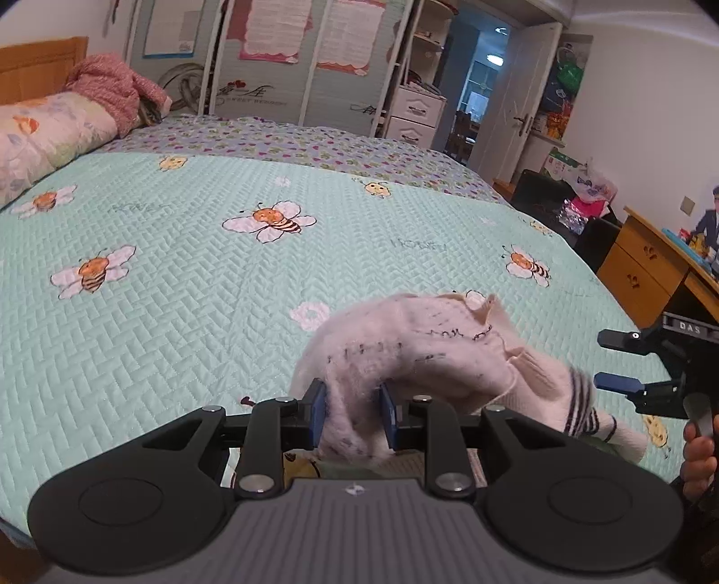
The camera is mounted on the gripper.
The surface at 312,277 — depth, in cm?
roughly 47.8 cm

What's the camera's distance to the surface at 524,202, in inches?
roughly 67.8 in

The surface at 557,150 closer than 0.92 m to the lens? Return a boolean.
false

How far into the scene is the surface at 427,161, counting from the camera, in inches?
roughly 54.3 in

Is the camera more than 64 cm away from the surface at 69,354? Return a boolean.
false

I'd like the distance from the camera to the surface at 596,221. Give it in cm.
roughly 116.6 cm

